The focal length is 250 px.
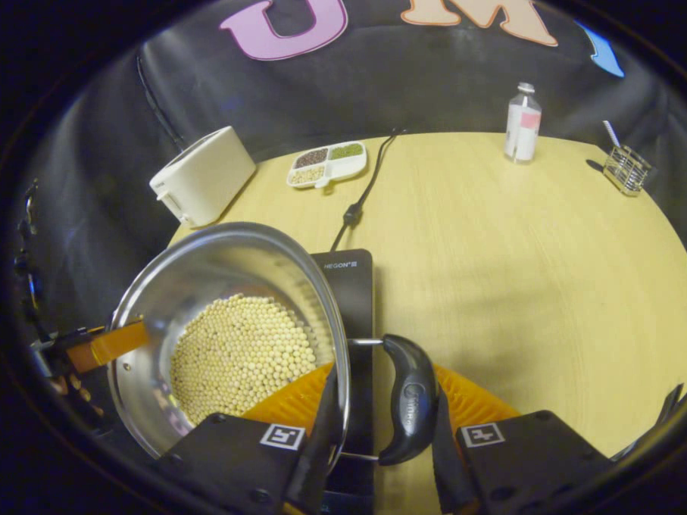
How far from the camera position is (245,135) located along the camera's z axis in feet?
1.797

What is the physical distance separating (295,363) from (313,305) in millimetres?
65

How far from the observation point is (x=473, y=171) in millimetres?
362

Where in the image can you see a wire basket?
[626, 168]

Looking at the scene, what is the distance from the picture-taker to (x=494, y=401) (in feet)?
0.246

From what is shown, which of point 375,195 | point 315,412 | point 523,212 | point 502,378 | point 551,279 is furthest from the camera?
point 375,195

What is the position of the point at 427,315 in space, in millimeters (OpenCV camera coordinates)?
(83, 66, 228)

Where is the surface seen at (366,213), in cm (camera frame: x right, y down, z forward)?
(3.2, -7.4, 35.1)

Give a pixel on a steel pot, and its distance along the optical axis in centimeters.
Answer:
(226,253), 21.4 centimeters

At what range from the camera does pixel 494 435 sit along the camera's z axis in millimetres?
47

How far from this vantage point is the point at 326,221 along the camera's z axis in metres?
0.356

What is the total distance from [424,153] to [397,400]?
48.7 centimetres

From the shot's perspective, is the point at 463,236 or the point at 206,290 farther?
the point at 463,236

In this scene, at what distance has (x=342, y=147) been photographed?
1.606 ft

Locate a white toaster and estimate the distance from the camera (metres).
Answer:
(203, 173), 0.360 metres

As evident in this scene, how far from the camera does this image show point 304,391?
0.104m

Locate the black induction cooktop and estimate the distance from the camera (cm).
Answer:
[351,283], 21.3 cm

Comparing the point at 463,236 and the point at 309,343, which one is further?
the point at 463,236

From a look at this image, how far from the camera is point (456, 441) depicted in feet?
0.176

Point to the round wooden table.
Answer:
[536,253]

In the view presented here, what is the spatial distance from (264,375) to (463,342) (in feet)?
0.614

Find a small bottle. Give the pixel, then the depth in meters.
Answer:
(522, 123), 0.277 meters

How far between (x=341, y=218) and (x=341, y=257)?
134mm
